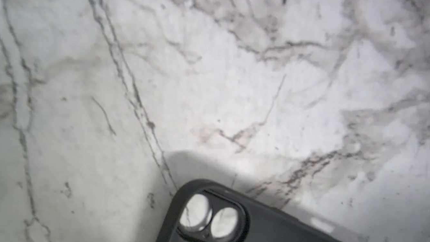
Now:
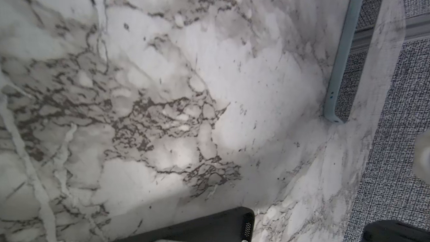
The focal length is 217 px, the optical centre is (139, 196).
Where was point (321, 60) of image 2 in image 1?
out of view
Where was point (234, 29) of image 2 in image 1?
[337, 178]
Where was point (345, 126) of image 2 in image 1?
out of view
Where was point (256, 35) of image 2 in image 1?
[371, 160]
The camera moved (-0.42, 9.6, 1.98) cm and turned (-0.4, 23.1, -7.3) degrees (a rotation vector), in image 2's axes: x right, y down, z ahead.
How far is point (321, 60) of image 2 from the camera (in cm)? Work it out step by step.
Match in image 1: out of view, so can't triangulate
Depth ≈ 22.4 cm
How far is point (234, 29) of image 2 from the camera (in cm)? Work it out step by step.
Match in image 1: (337, 178)
Lens distortion: small, but non-square pixels can throw off triangulation
Depth ≈ 13.3 cm
